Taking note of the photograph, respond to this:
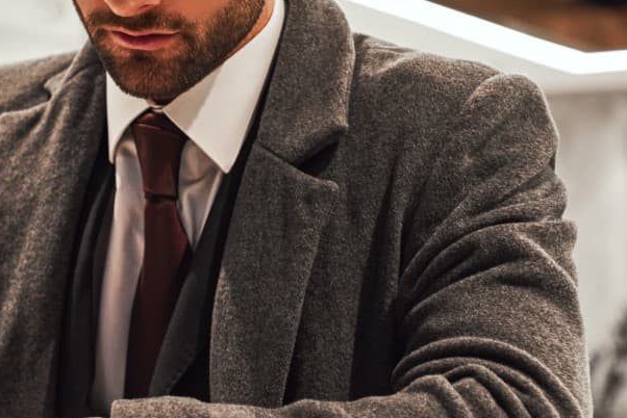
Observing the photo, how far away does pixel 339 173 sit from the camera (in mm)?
1186

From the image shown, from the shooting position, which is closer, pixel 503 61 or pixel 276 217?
pixel 276 217

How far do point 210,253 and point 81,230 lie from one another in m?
0.14

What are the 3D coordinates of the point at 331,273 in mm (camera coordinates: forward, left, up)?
(1170, -14, -51)

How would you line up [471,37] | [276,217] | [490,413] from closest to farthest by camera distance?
1. [490,413]
2. [276,217]
3. [471,37]

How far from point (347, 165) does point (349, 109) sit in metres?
0.05

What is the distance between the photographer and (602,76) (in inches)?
393

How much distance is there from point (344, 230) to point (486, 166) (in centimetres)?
12

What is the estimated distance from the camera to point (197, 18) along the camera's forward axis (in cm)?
114

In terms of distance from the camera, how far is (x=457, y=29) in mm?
7947

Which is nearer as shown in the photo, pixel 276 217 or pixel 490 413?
pixel 490 413

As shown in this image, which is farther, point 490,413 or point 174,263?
point 174,263

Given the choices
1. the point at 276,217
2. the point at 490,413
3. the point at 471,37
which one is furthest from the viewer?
the point at 471,37

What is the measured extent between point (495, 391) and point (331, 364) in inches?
7.4

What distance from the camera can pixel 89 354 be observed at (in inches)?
48.2

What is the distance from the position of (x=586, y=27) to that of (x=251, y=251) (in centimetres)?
782

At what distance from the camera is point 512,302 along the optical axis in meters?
1.07

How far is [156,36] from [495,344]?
1.15 feet

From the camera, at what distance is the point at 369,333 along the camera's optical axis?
46.7 inches

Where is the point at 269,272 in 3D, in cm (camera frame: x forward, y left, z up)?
(115, 3, -5)

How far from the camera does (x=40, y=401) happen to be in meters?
1.21

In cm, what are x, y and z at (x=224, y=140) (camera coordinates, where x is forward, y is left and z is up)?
(121, 7, 6)

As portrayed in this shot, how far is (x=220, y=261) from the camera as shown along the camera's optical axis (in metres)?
1.19
